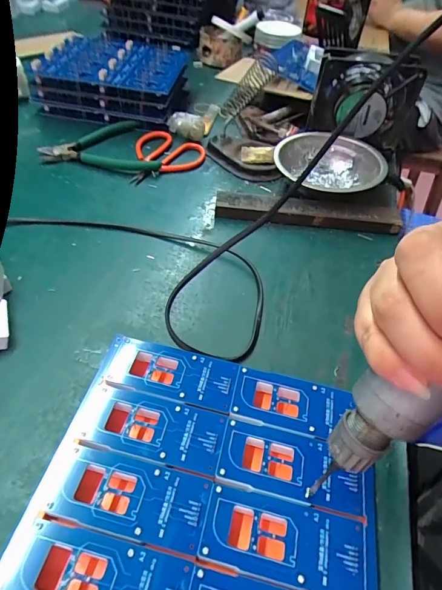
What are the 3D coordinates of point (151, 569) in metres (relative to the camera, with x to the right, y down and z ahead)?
(-0.036, 0.140, 0.192)

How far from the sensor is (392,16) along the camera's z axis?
0.94m

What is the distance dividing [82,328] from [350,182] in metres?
0.36

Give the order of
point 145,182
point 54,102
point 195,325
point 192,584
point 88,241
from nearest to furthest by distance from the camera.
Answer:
point 192,584 → point 195,325 → point 88,241 → point 145,182 → point 54,102

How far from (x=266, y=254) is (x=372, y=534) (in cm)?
24.6

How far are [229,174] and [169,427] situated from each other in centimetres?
33.9

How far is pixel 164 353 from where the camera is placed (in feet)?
0.91

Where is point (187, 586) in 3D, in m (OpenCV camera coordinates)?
(-0.017, 0.146, 0.189)

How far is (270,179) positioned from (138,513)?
1.280 feet

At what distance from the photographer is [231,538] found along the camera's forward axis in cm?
22.2

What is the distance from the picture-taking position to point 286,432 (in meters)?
0.25

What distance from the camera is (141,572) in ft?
0.63

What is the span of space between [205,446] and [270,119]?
1.562 feet

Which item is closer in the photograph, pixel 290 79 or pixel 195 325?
pixel 195 325

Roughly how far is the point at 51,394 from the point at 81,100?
1.419 ft

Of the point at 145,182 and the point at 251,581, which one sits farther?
the point at 145,182

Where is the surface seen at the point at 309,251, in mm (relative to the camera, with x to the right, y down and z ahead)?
(93, -46, 398)

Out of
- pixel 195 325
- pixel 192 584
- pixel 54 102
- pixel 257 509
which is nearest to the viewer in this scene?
pixel 192 584

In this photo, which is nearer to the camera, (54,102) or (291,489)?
(291,489)

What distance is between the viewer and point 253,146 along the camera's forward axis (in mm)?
504

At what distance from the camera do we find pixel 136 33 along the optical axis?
0.78 m

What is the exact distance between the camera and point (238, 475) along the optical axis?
8.87 inches

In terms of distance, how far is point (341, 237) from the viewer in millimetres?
417
